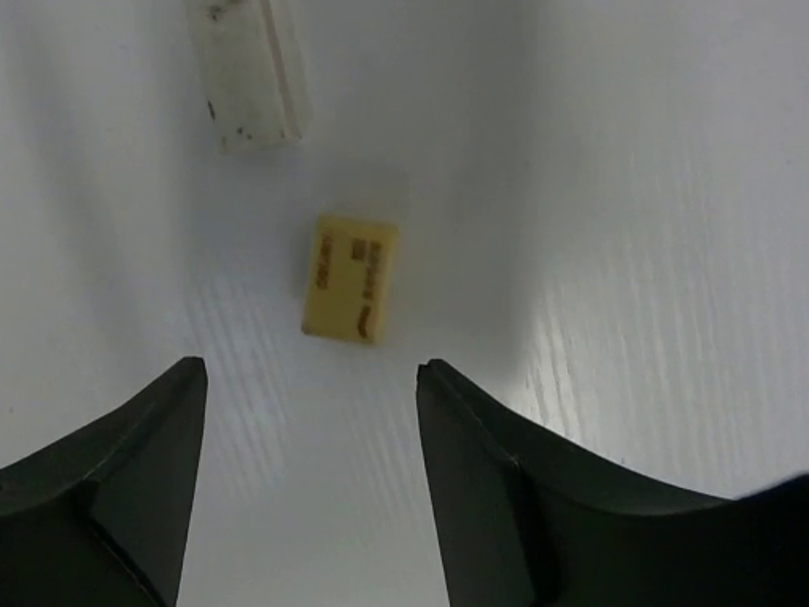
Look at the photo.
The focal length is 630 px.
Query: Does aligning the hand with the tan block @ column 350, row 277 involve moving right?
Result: Yes
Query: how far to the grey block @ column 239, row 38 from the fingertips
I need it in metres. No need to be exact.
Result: 0.09m
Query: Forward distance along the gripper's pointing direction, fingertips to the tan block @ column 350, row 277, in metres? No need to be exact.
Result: 0.03m
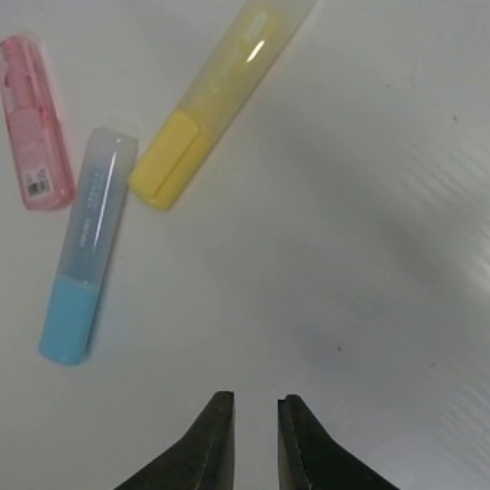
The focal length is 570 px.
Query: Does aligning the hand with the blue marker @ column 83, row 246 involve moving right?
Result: No
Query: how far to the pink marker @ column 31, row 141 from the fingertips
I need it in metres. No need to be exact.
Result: 0.20m
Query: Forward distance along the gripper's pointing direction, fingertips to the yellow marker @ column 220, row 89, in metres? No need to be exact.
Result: 0.16m
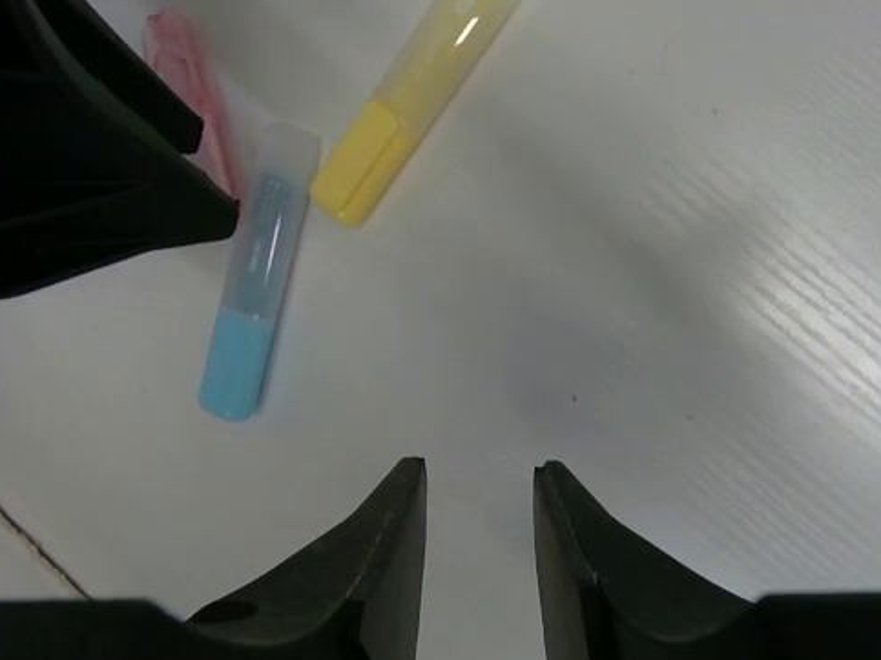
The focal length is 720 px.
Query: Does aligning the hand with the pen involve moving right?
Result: No
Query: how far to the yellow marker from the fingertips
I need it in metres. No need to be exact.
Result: 0.16m
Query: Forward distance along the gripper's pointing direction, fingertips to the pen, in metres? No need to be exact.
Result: 0.12m
